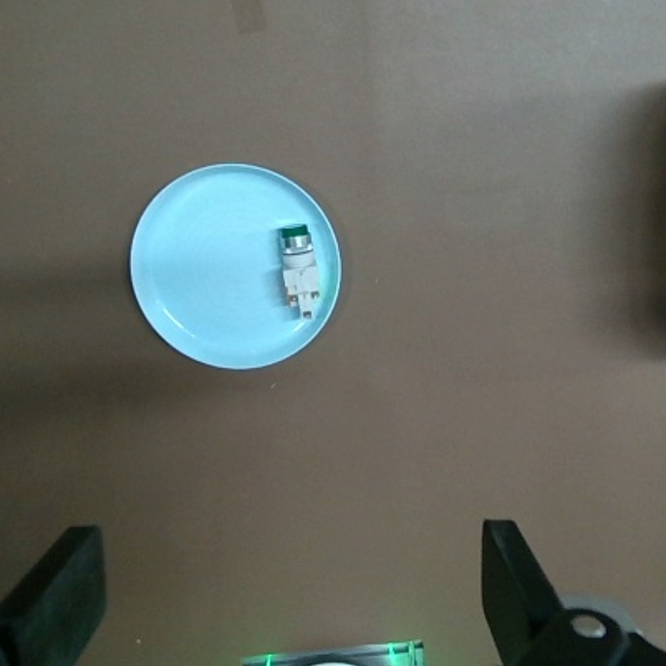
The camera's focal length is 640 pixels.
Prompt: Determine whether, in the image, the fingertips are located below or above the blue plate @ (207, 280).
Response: below

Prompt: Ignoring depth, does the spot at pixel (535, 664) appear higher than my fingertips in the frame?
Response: no

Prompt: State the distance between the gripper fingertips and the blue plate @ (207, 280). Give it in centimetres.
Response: ~43.6 cm

